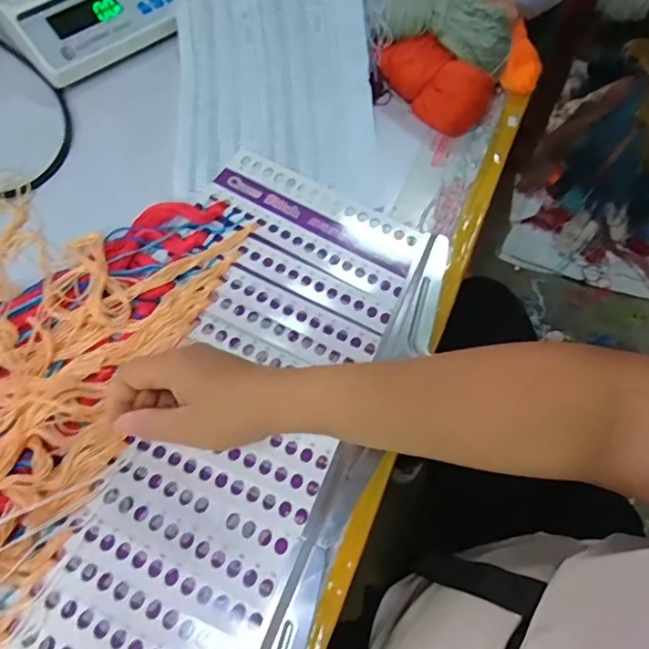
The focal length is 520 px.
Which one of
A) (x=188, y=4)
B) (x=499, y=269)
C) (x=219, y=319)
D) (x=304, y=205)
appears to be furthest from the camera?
(x=499, y=269)

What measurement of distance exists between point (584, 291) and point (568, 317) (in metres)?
0.074

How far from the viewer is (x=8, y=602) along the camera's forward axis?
355 mm

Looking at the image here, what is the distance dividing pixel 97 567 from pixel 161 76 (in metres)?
0.495

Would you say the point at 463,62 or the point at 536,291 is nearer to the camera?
the point at 463,62

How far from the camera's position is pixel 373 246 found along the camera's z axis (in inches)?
19.41

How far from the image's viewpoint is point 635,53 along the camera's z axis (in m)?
1.208

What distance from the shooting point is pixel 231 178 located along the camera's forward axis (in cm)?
52.0

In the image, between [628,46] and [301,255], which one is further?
[628,46]

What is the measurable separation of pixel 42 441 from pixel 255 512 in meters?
0.166

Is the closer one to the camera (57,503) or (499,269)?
(57,503)

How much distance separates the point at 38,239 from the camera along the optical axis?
18.99 inches

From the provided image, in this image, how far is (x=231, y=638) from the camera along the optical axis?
0.359 m

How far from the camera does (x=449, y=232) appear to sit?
1.641 ft

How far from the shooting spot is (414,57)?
21.30 inches

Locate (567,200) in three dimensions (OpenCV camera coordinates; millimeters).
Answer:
(569, -289, 1208)

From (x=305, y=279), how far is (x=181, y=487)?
20.7cm

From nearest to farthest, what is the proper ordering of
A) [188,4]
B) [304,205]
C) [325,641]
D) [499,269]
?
1. [325,641]
2. [304,205]
3. [188,4]
4. [499,269]

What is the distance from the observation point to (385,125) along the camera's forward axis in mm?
560

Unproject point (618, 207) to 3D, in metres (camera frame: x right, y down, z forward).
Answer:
(0.663, -0.264, 1.163)

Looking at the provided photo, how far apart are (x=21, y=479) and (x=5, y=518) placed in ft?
0.090

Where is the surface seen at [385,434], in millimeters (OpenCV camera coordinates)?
(41, 75, 350)

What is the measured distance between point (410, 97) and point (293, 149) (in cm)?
14.2
